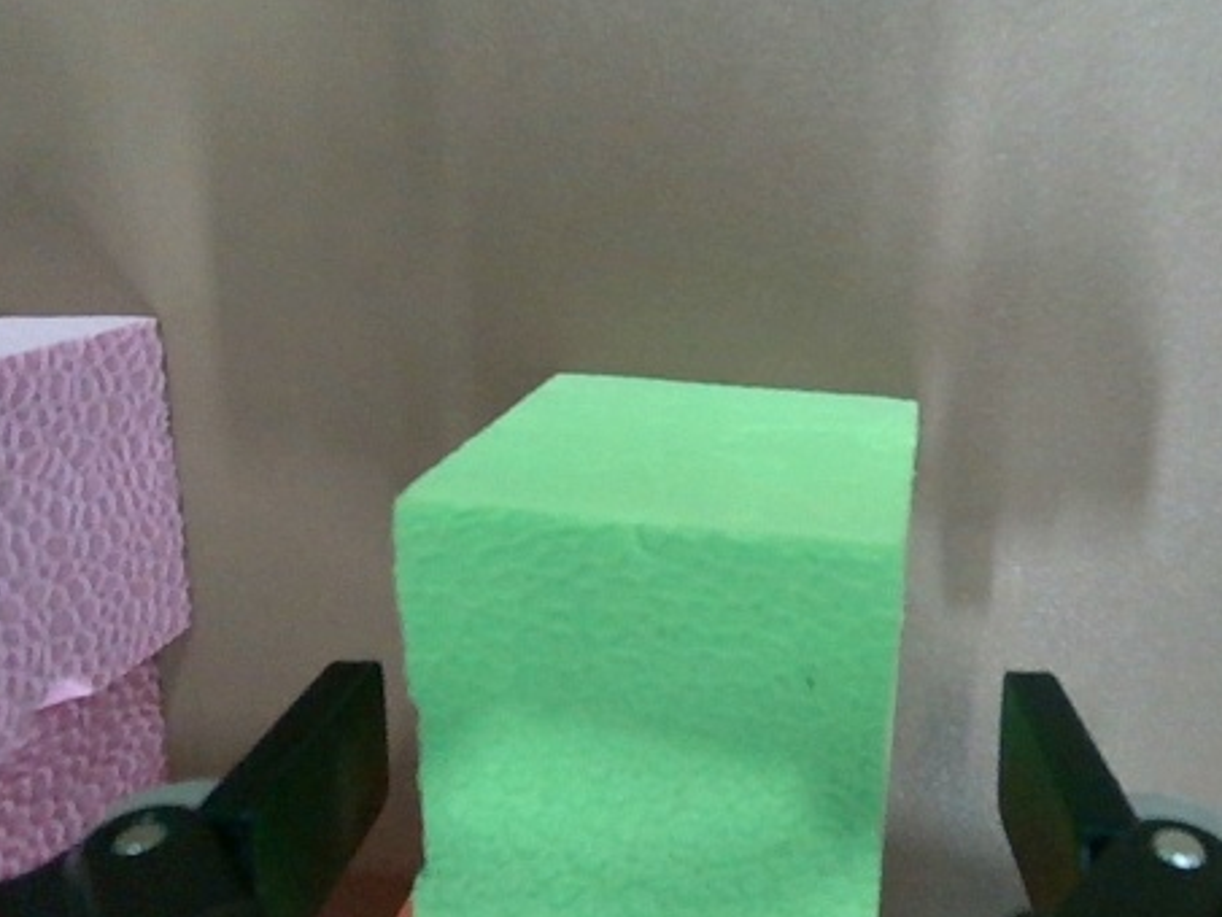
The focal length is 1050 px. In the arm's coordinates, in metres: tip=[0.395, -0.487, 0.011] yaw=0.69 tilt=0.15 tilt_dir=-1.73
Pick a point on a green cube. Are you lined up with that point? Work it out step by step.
Green cube: at (659, 672)
Spot straight below the gripper: (695, 725)
Gap right in the image ≈ 0.005 m (measured in the arm's xy plane; from this camera angle, the point appears left of the landing spot)
Gap up in the image ≈ 0.034 m
Image right, in the arm's axes = (cos(yaw), sin(yaw)) = (cos(0.69), sin(0.69)) = (0.771, 0.637)
Image up, in the arm's axes = (-sin(yaw), cos(yaw)) = (-0.637, 0.771)
Move = gap right × image right + gap up × image up = 0.005 × (0.771, 0.637) + 0.034 × (-0.637, 0.771) = (-0.018, 0.029) m
Target = tip + move = (0.395, -0.487) + (-0.018, 0.029) = (0.377, -0.458) m
Length of the move = √((-0.018)² + 0.029²) = 0.034 m
Lined up (within 0.02 m)? 0.034 ≥ 0.02, so no
